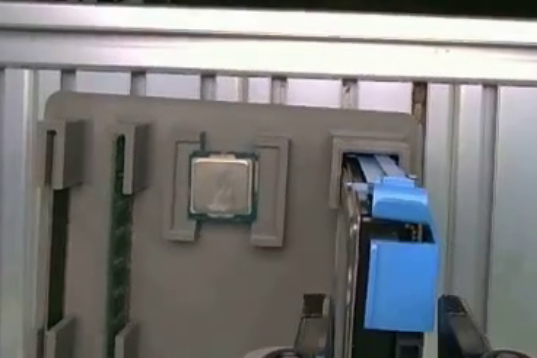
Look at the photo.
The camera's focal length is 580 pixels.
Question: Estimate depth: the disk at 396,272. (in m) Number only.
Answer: 0.169

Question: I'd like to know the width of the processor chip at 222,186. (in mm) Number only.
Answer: 36

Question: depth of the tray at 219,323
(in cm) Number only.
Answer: 32.2

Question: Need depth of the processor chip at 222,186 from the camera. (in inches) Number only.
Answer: 12.1

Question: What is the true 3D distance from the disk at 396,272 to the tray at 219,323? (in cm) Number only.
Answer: 19.1

